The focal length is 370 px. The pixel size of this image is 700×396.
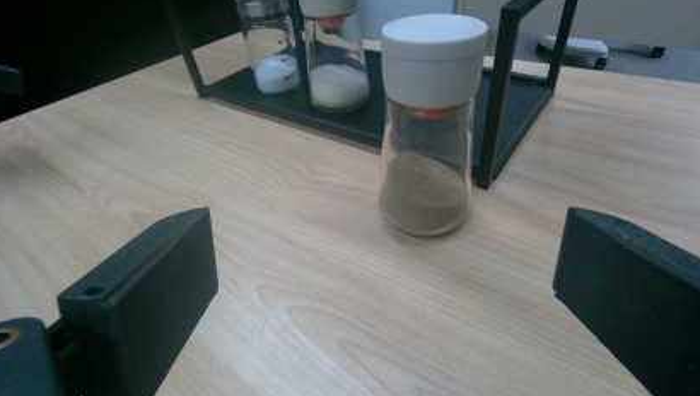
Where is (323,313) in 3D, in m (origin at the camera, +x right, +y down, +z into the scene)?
(-0.015, 0.068, 0.219)

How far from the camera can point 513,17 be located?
0.669ft

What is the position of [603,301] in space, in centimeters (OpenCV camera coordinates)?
(5.5, 2.2, 8.0)

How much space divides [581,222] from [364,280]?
0.536 feet

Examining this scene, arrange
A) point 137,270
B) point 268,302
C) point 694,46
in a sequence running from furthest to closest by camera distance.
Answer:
point 694,46
point 268,302
point 137,270

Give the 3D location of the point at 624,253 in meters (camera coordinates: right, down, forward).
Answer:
(0.055, 0.011, 0.074)

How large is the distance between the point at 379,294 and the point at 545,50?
2446mm

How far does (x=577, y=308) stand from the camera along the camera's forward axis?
8.7 cm

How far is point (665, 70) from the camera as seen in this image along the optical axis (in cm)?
179.5

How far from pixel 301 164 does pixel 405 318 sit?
7.11 inches

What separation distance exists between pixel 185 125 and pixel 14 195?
0.545 feet

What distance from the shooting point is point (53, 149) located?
0.41m

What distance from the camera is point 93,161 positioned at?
0.38 metres

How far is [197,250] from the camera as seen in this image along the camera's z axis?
0.08 metres

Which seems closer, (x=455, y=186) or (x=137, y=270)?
(x=137, y=270)

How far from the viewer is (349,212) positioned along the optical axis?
11.24 inches

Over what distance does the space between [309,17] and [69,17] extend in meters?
0.60

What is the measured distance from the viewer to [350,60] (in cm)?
36.9

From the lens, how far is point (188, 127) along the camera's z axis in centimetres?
42.1

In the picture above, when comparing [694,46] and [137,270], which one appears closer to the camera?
[137,270]

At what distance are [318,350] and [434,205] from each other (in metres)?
0.11

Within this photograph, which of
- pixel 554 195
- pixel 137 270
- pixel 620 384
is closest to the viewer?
pixel 137 270

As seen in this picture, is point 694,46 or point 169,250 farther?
point 694,46
